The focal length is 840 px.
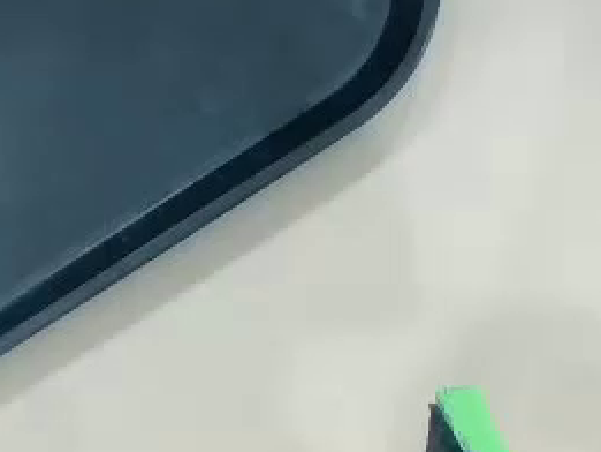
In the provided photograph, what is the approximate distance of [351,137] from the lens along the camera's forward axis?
0.26 metres

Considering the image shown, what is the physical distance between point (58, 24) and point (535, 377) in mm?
188

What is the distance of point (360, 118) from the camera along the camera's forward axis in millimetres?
244

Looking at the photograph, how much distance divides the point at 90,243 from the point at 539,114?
14.7cm

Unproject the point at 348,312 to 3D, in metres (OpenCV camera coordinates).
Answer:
(0.015, 0.026, 0.252)

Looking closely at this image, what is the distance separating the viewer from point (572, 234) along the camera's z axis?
25.6cm

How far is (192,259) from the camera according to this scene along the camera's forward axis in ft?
0.83

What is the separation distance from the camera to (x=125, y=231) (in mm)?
250

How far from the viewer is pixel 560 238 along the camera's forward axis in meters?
0.26

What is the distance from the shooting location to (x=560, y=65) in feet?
0.85

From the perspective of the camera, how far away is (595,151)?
0.26m

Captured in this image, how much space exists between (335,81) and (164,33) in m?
0.06

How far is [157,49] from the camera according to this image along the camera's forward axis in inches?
10.04

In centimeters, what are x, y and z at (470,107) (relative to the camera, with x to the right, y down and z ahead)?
(5.4, -3.7, 25.9)

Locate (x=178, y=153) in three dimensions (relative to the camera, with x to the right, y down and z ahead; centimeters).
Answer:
(-3.7, -2.2, 25.3)

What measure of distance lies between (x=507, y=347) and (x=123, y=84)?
0.14m

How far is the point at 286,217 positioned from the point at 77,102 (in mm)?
75

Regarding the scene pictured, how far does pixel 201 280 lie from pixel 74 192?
0.156 feet
